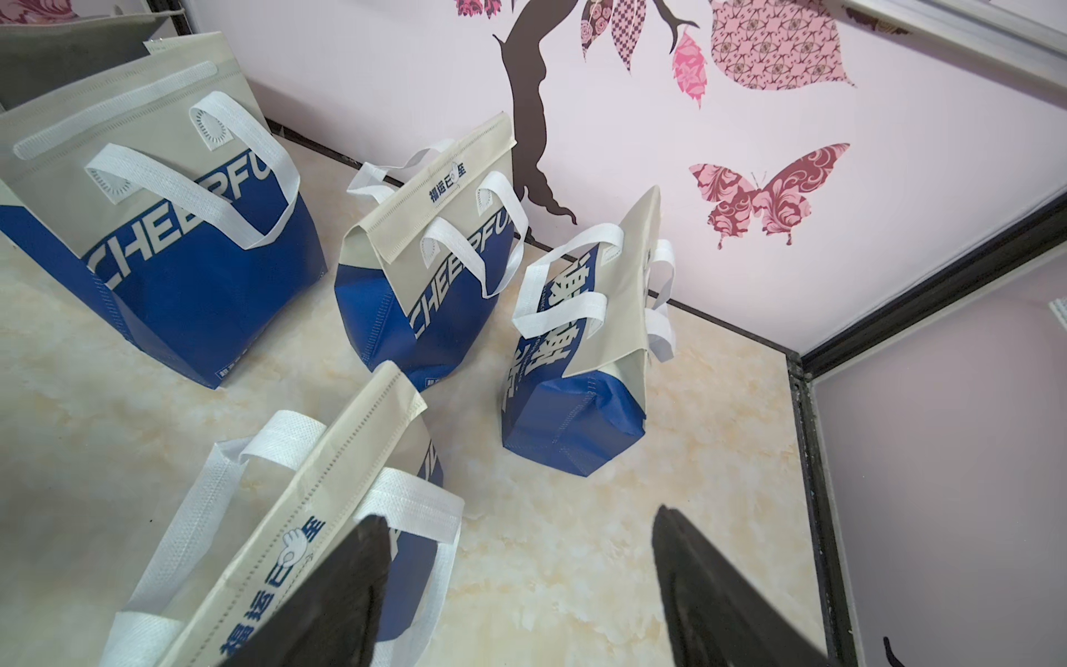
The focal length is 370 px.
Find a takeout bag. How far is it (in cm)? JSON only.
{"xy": [572, 420], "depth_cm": 36.7}
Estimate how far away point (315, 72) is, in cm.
61.2
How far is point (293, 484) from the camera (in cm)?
16.8
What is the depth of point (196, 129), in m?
0.32
